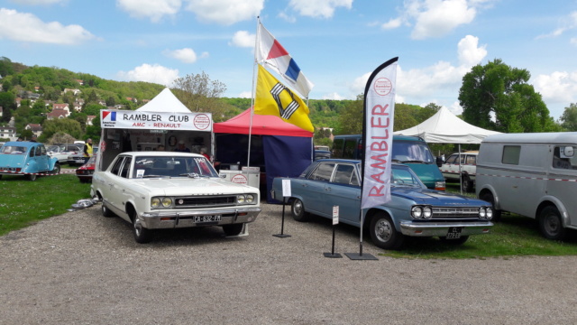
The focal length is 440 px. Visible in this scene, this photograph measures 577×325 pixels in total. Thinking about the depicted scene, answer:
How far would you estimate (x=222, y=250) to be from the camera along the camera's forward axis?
7.09m

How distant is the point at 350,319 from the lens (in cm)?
432

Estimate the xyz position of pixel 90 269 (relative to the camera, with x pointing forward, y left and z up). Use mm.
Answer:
(5789, 2621, -1415)

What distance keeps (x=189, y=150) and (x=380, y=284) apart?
1117cm

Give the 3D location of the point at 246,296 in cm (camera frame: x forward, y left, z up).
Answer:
(489, 47, -150)

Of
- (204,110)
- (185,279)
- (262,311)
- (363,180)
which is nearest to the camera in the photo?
(262,311)

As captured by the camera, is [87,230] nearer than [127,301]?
No

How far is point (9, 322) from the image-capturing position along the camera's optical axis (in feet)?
13.0

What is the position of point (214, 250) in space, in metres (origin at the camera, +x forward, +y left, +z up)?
(7.07, 1.20, -1.42)

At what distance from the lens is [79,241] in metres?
7.45

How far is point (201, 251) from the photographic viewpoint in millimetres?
6984

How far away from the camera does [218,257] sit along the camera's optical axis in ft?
21.7

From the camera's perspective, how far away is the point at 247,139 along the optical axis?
1666 cm

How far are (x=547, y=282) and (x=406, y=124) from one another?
49.7m

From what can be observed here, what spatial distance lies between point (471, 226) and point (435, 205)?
2.69 ft

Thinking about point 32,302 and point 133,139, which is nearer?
point 32,302

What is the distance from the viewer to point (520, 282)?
5.98 meters

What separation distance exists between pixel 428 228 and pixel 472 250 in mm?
1554

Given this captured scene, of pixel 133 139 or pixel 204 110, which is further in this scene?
pixel 204 110

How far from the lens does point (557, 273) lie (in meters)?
6.58

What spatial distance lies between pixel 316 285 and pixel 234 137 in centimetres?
1193

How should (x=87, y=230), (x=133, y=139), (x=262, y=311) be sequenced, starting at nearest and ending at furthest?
(x=262, y=311)
(x=87, y=230)
(x=133, y=139)

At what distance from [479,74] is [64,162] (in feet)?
130
